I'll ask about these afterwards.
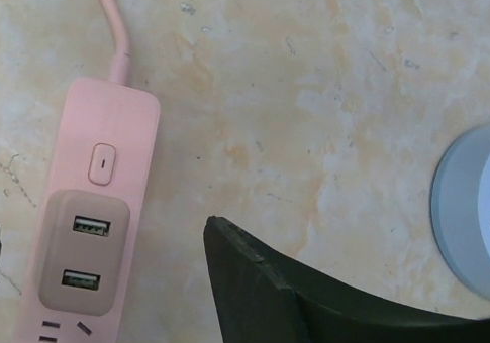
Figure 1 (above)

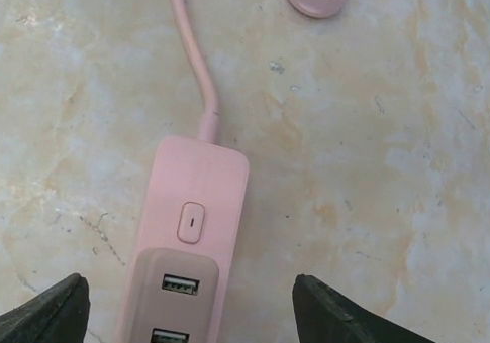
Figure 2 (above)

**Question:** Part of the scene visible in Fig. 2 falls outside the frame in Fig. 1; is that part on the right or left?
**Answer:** left

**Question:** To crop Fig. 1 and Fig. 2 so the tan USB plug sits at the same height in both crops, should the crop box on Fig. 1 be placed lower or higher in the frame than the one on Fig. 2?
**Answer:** higher

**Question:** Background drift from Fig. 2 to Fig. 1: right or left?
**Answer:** left

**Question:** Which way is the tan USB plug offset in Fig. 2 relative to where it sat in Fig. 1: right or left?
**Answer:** right

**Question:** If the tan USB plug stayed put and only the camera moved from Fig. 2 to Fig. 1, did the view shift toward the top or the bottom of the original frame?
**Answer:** the bottom

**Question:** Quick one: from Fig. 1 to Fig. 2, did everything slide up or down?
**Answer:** down

